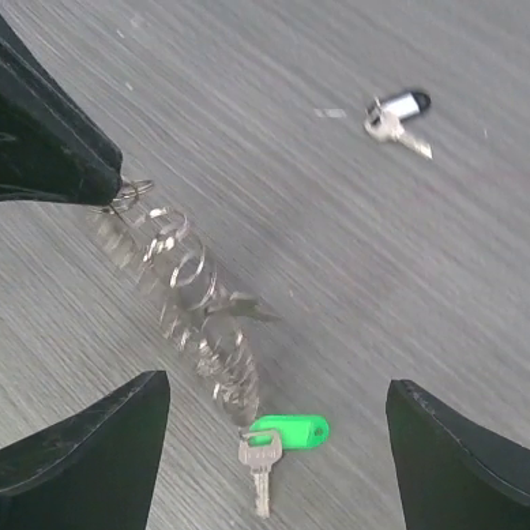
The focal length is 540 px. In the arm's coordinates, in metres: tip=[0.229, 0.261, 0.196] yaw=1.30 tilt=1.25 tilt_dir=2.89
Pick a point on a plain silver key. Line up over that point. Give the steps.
Plain silver key: pixel (259, 457)
Where the gripper would land: (300, 466)
Error right in the image: about -0.024 m
Error up in the image: about 0.006 m
Image right, in the arm's axes = (cos(yaw), sin(yaw)) = (cos(1.30), sin(1.30)) = (0.267, 0.964)
Image up, in the arm's axes = (-sin(yaw), cos(yaw)) = (-0.964, 0.267)
Move = error right * image right + error up * image up = -0.024 * (0.267, 0.964) + 0.006 * (-0.964, 0.267) = (-0.012, -0.022) m
Target = tip + move = (0.229, 0.261) + (-0.012, -0.022) = (0.217, 0.239) m
Distance to move = sqrt((-0.012)^2 + (-0.022)^2) = 0.025 m
Lined up already (within 0.02 m)? 0.025 >= 0.02, so no
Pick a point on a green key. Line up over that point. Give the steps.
Green key: pixel (304, 432)
Where the gripper would land: (300, 466)
Error right in the image: about 0.002 m
Error up in the image: about 0.018 m
Image right, in the arm's axes = (cos(yaw), sin(yaw)) = (cos(1.30), sin(1.30)) = (0.267, 0.964)
Image up, in the arm's axes = (-sin(yaw), cos(yaw)) = (-0.964, 0.267)
Move = error right * image right + error up * image up = 0.002 * (0.267, 0.964) + 0.018 * (-0.964, 0.267) = (-0.017, 0.007) m
Target = tip + move = (0.229, 0.261) + (-0.017, 0.007) = (0.212, 0.268) m
Distance to move = sqrt((-0.017)^2 + 0.007^2) = 0.018 m
Lined up already (within 0.02 m)? 0.018 < 0.02, so yes
